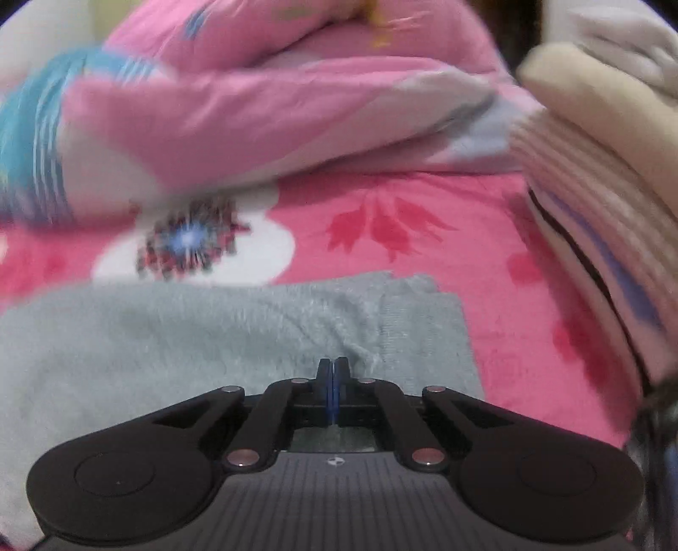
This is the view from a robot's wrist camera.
1. Is the point at x=464, y=73 further away from the camera than the point at x=338, y=418?
(A) Yes
(B) No
(A) Yes
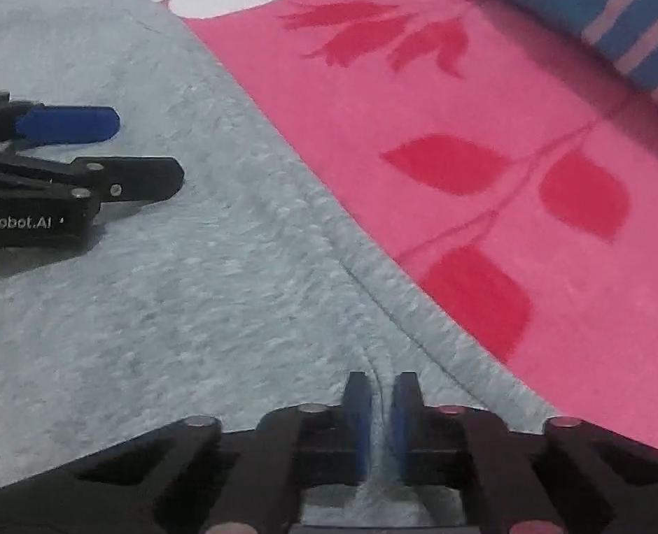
2. Is the point at x=192, y=29 further away from the camera than the point at x=376, y=510?
(A) No
(B) Yes
(B) Yes
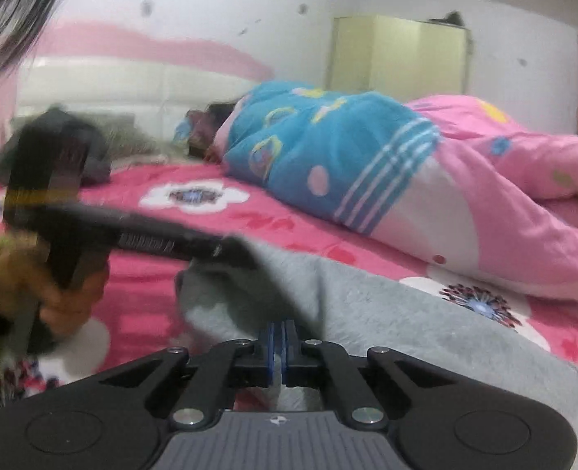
3. Is the point at x=213, y=42 further away from the camera than the point at x=224, y=364?
(A) Yes
(B) No
(A) Yes
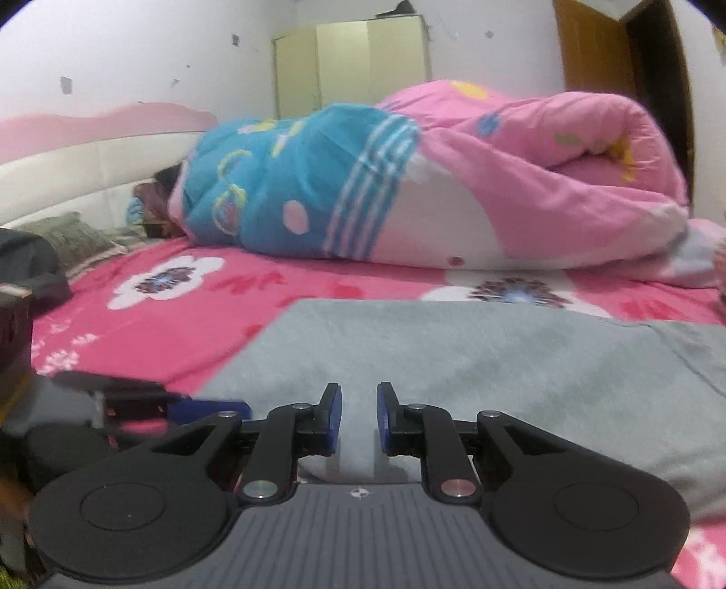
4. Is the point at x=279, y=218 further away from the camera than the point at x=202, y=305?
(A) No
(B) Yes
(B) Yes
